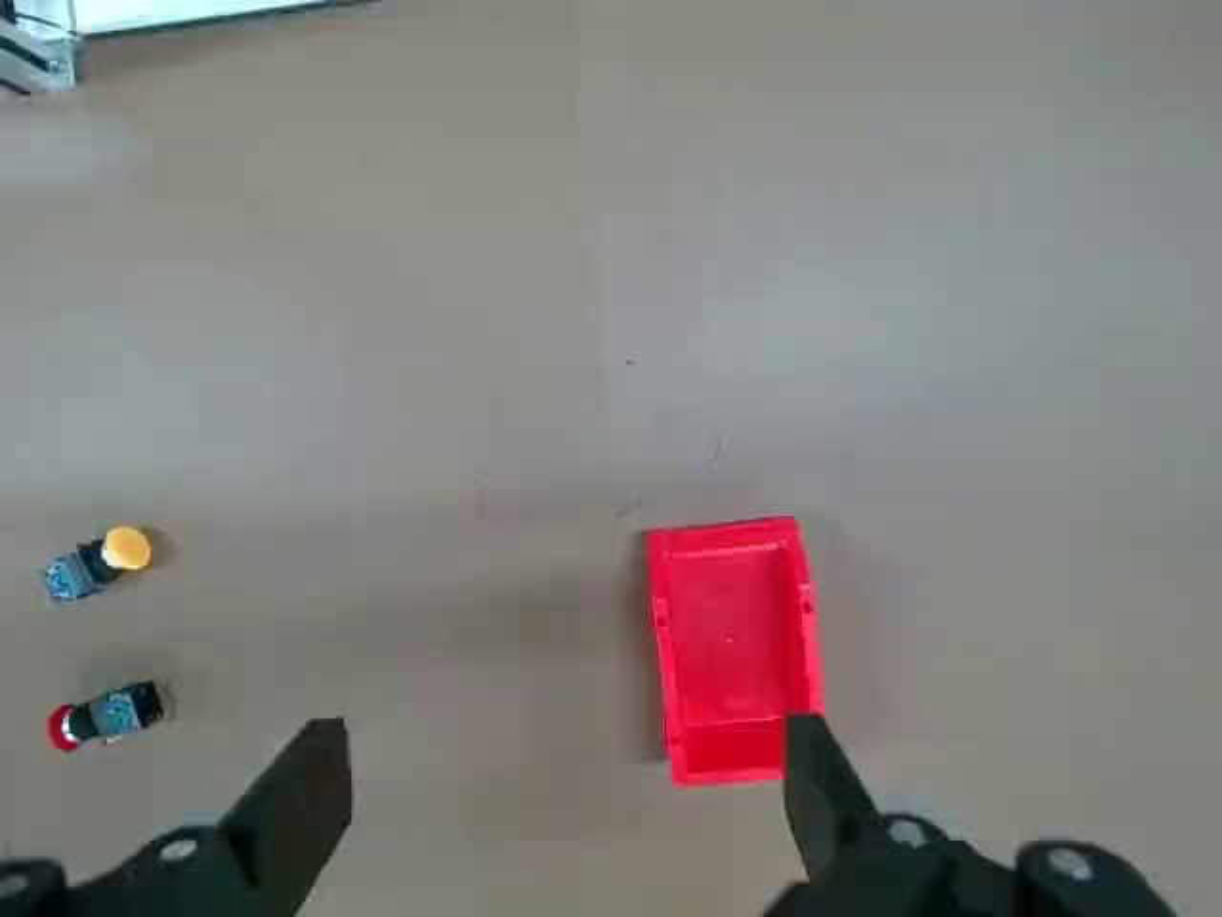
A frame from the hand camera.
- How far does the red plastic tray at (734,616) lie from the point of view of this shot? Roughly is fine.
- Close to 0.59 m.
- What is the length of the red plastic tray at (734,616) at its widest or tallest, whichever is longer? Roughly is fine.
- I'd put the red plastic tray at (734,616) at 0.18 m.
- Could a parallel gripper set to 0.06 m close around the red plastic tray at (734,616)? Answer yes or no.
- no
